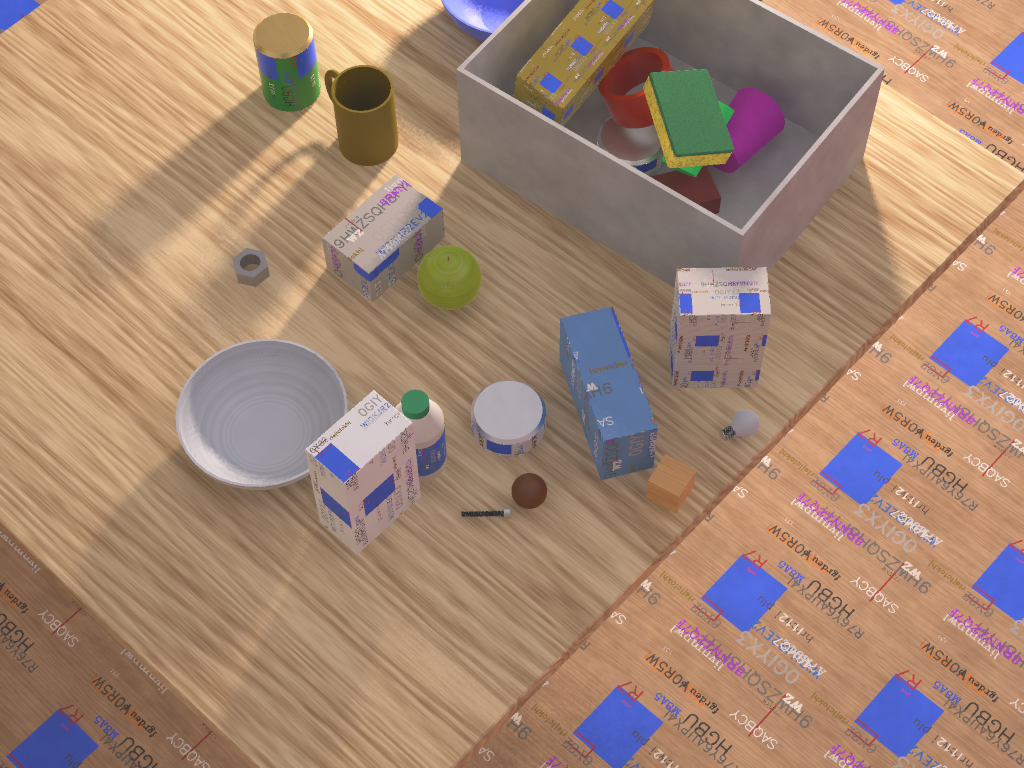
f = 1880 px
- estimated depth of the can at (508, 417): 2.1 m
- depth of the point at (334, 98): 2.3 m
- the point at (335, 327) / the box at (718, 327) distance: 0.5 m
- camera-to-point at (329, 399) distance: 2.1 m
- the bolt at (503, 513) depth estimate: 2.1 m
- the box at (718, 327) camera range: 2.1 m
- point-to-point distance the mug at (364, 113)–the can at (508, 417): 0.4 m
